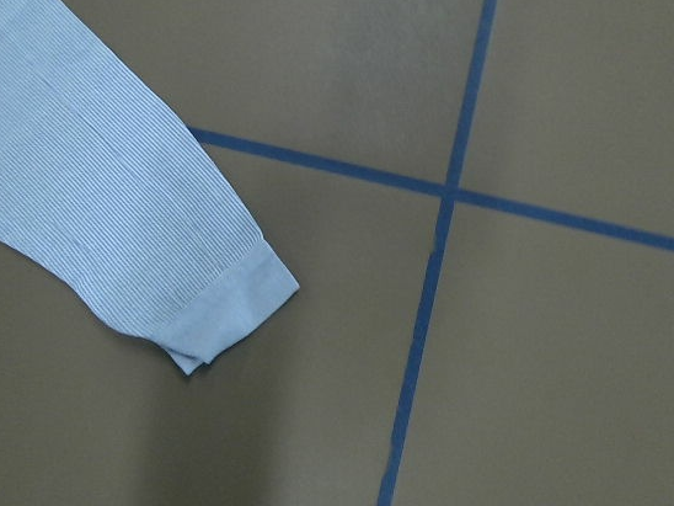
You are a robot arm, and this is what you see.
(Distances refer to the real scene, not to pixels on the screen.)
The spot at pixel (65, 166) lies at a distance from the spot at pixel (368, 484) of about 31.8cm.
In the real scene, the spot at pixel (598, 463) and the spot at pixel (534, 501) are separated by 5.3cm, point to point.
The real-world distance between the spot at pixel (116, 483) and the spot at pixel (130, 467) is approximately 1.5cm.
The depth of the spot at pixel (116, 483) is 39.4cm.
Along the camera's viewing axis, the spot at pixel (534, 501) is 40.0cm out.
From the look of it, the spot at pixel (65, 166) is 41.8cm from the camera.
